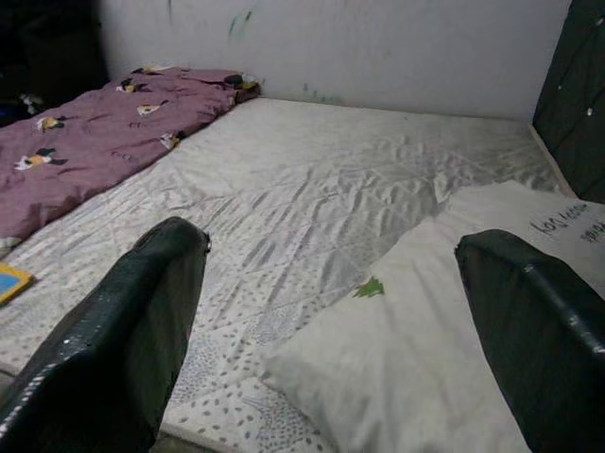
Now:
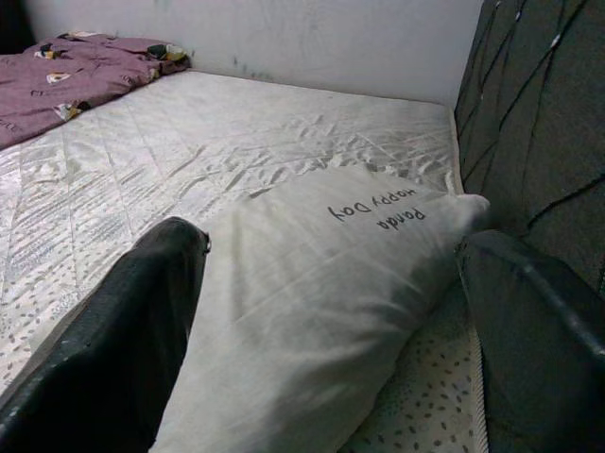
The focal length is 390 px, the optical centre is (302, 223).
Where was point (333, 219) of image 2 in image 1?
[543, 234]
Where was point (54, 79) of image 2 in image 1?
[144, 111]
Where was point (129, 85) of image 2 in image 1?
[214, 113]
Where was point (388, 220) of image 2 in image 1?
[587, 234]
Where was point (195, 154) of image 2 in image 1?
[306, 177]
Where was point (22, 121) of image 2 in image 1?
[134, 151]
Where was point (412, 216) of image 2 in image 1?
[601, 229]
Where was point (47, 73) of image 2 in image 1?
[136, 105]
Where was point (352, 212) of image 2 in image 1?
[553, 227]
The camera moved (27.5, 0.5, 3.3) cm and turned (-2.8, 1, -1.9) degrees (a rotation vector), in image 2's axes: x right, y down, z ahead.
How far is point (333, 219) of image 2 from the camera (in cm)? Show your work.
Match in image 1: (543, 234)
Lens distortion: small
Corrected for the turn = (543, 234) rotated by (2.8, -1, 1.9) degrees = (533, 223)
Shift in x = 533 − 333 = 200 px
Pixels from centre = 533 − 302 = 231 px
Depth = (focal length × move right − pixels from centre × move ahead) / shift = (390 × 27.5 − 231 × 3.3) / 200 = (10725 − 762.3) / 200 = 9962.7 / 200 = 49.8 cm
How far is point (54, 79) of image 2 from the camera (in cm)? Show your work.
Match in image 1: (144, 111)
Lens distortion: small
Corrected for the turn = (144, 111) rotated by (2.8, -1, 1.9) degrees = (138, 84)
Shift in x = 138 − 54 = 84 px
Pixels from centre = 138 − 302 = -164 px
Depth = (focal length × move right − pixels from centre × move ahead) / shift = (390 × 27.5 − (-164) × 3.3) / 84 = (10725 − (-541.2)) / 84 = 11266.2 / 84 = 134.1 cm
